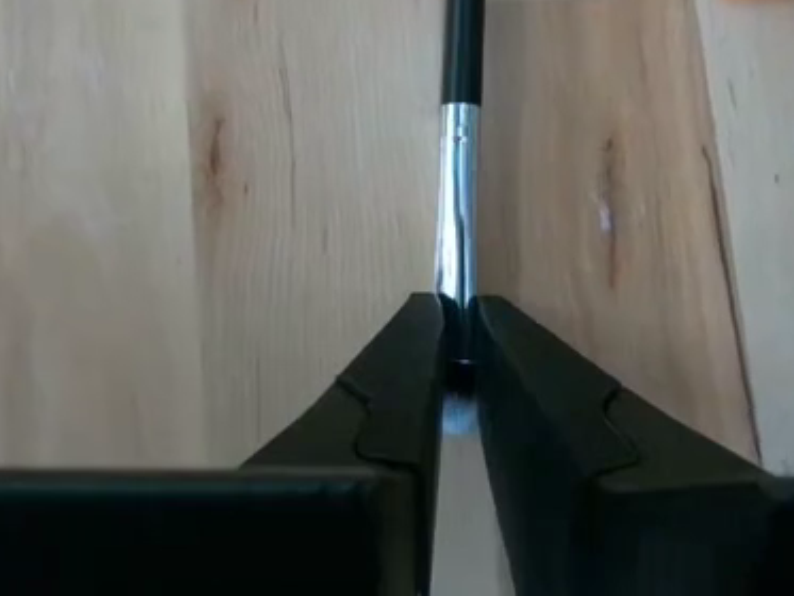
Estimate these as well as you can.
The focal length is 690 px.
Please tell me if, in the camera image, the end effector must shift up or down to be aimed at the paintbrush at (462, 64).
Up.
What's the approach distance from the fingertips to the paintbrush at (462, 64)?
1.1 cm.
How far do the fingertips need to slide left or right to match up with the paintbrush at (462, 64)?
Left 0.1 cm.
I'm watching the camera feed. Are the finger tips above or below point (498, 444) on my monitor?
Above.
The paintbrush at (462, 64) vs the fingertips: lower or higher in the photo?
Higher.
